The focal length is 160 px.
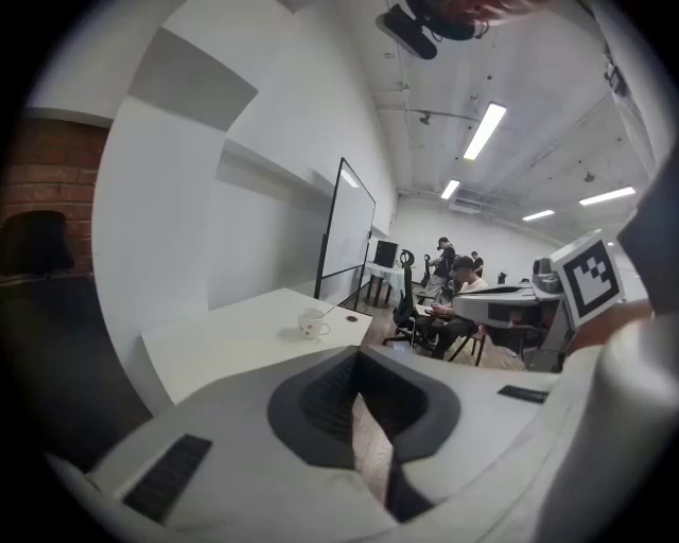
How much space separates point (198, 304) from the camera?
51.8 cm

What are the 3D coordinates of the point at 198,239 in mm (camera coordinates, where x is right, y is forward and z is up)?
(-553, 484, 115)

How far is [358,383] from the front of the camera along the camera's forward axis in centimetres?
9.6

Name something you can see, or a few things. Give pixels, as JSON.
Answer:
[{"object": "small white cup", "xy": [313, 323]}, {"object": "white table", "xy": [234, 345]}, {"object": "stand", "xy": [345, 239]}]

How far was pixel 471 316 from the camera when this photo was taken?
0.478 feet

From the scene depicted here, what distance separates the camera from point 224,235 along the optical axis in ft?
2.402

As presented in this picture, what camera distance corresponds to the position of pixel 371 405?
84 millimetres

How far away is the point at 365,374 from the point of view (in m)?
0.093

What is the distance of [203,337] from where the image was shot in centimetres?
43.4

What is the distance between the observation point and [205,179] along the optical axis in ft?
1.440

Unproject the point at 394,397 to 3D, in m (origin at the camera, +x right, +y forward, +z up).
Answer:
(0.026, 0.068, -0.067)
